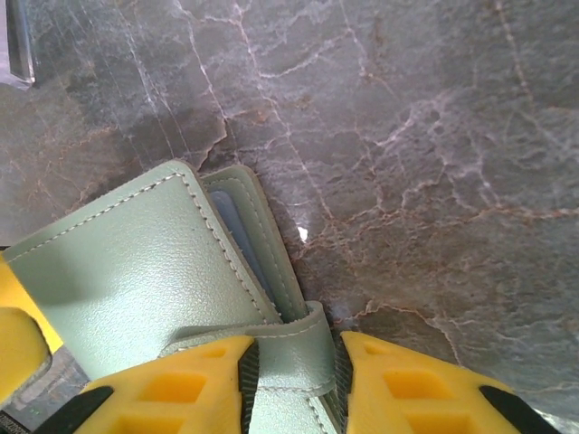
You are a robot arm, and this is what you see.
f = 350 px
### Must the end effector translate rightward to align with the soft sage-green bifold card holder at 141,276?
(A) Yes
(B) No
B

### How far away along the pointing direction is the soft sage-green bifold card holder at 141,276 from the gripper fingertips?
7 mm

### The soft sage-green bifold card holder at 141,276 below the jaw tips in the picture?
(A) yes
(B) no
B

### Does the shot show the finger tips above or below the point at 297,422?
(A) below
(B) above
B

